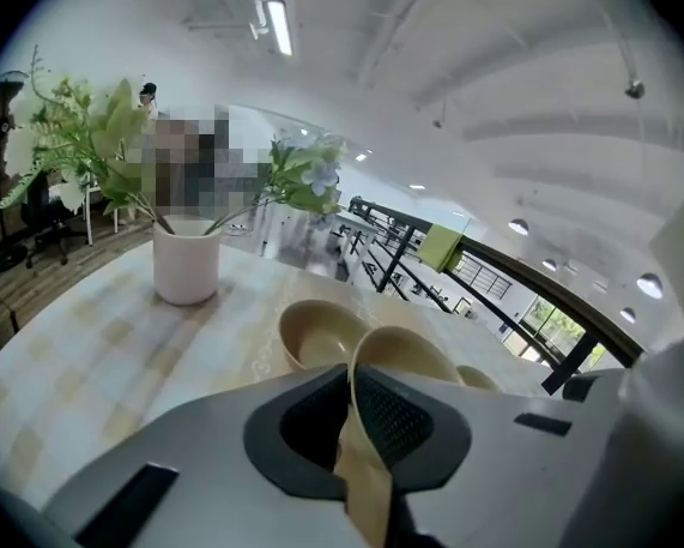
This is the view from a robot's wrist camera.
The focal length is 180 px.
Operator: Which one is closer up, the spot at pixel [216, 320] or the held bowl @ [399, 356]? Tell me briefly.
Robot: The held bowl @ [399, 356] is nearer.
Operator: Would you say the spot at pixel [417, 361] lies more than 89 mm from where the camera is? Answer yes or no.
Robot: yes
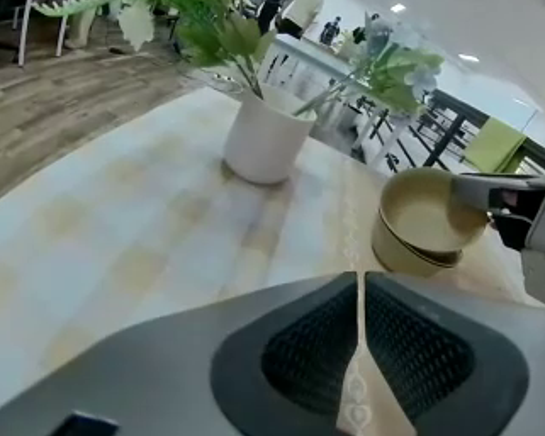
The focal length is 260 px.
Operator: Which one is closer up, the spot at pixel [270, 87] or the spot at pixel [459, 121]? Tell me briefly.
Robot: The spot at pixel [270, 87] is nearer.
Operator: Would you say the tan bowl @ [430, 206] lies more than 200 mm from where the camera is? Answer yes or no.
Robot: yes
